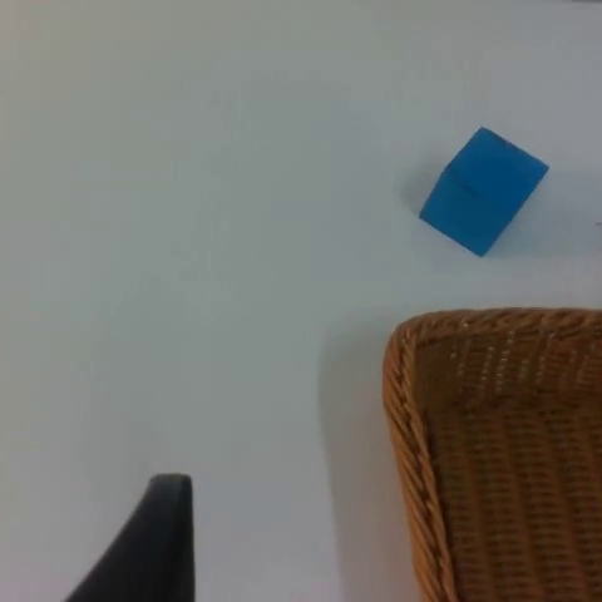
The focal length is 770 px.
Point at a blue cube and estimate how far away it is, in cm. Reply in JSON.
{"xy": [484, 192], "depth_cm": 46.3}
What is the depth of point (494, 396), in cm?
43.1
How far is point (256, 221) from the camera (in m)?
0.496
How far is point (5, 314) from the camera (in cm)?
44.5
